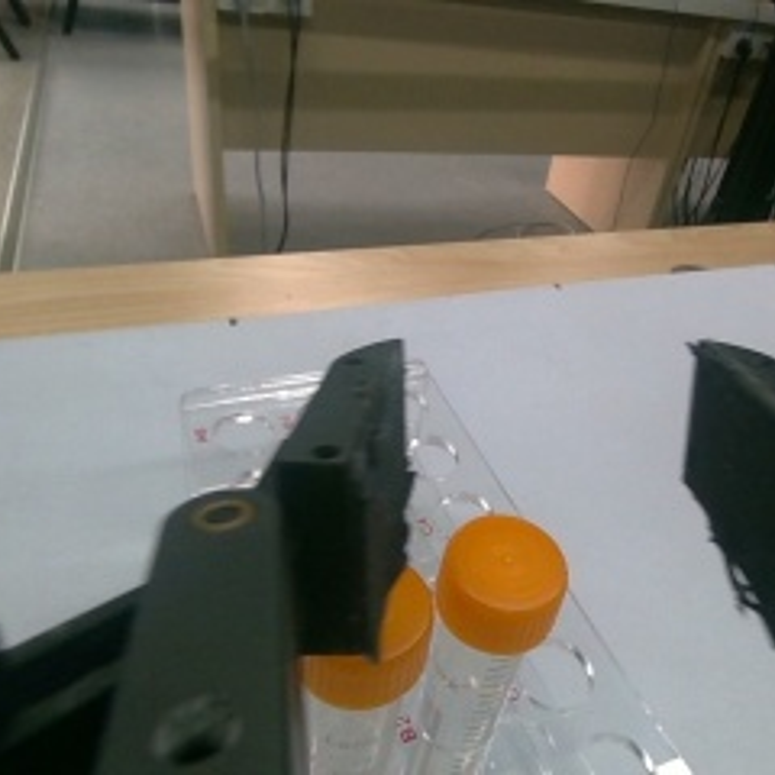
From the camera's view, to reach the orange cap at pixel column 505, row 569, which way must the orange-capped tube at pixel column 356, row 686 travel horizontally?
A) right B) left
A)
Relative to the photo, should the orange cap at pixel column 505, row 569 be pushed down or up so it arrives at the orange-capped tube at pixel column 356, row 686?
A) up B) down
B)
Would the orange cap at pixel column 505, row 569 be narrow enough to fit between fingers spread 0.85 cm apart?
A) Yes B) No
B)
